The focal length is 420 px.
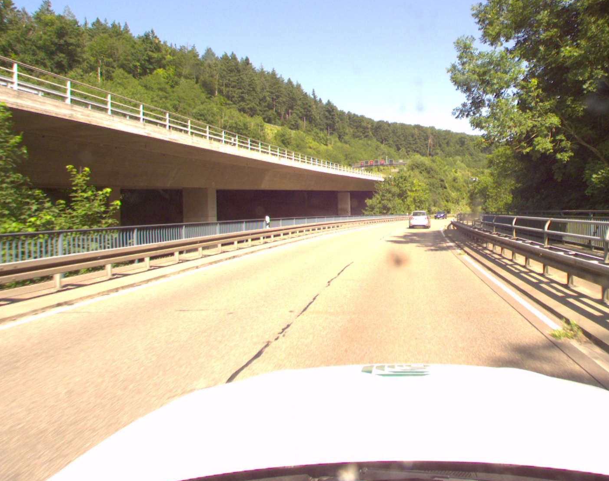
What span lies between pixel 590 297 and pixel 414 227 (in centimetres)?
2856

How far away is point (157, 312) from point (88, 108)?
56.0ft

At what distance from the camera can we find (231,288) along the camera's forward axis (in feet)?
28.9

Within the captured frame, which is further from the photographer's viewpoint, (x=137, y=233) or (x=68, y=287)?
(x=137, y=233)

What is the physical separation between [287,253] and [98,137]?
15532 mm

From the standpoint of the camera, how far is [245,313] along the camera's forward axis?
6.55 meters

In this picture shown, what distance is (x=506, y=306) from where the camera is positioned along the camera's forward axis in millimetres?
6243

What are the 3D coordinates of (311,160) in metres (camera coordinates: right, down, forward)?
(1.33, -10.44, 55.54)

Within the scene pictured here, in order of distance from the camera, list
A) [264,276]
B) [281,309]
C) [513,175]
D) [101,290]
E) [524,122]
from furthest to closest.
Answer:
1. [513,175]
2. [524,122]
3. [264,276]
4. [101,290]
5. [281,309]

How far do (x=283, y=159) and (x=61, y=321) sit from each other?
39.9 m

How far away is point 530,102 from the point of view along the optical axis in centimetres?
1146

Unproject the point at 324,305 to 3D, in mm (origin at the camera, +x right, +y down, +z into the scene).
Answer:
(376, 1019, 6970)

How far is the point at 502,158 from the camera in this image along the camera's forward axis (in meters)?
29.4

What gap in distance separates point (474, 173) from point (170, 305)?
5142cm

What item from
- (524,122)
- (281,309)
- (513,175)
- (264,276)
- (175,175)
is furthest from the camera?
(175,175)

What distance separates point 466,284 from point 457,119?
8.50m

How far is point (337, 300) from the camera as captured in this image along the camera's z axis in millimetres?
7245

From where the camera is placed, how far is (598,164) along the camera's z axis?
1456cm

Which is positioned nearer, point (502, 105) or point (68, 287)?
point (68, 287)

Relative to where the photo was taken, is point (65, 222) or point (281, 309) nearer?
point (281, 309)

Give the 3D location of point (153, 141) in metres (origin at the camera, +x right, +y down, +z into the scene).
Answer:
(-8.75, -5.96, 27.34)

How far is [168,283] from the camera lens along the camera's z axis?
9.58 meters

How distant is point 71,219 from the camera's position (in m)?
12.2
